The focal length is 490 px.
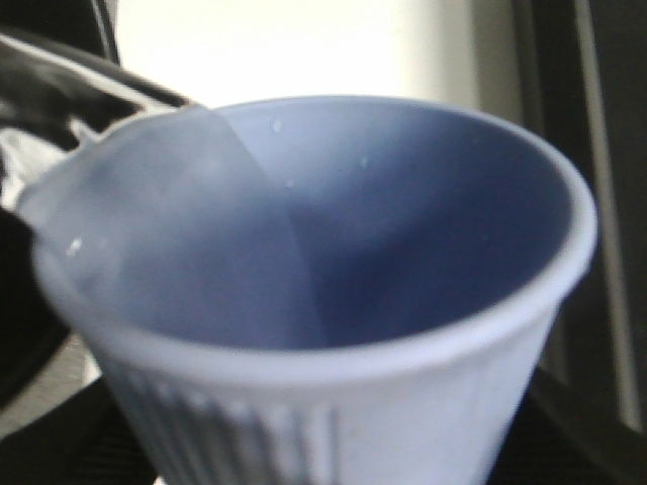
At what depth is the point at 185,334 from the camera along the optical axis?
0.111 meters

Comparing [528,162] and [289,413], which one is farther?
[528,162]

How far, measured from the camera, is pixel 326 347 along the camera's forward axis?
143 mm

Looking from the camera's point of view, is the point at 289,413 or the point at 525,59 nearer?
the point at 289,413

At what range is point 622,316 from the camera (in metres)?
0.258

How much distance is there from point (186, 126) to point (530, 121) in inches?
8.78

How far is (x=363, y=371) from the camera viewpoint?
53 mm

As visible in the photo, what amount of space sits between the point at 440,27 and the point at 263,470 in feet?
1.180

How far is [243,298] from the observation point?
0.127 m

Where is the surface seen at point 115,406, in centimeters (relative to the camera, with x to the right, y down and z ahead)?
(-3.3, 2.8, 7.9)

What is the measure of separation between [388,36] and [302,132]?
0.281m

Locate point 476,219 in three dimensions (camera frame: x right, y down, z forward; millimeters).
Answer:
(32, -3, 107)

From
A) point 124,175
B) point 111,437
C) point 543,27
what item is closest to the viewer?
point 111,437

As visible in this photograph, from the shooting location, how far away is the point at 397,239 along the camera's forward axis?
12.5 cm

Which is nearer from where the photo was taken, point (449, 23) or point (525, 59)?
point (525, 59)

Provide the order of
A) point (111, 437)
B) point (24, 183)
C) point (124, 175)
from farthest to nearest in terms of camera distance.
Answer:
point (24, 183) > point (124, 175) > point (111, 437)

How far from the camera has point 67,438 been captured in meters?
0.071

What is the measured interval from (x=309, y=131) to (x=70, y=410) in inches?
3.01

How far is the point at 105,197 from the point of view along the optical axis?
0.320 ft

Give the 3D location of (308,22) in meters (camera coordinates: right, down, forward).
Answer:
(-0.014, -0.162, 0.386)

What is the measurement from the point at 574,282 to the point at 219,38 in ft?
1.037

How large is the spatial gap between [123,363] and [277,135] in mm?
74

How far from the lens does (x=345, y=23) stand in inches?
14.91
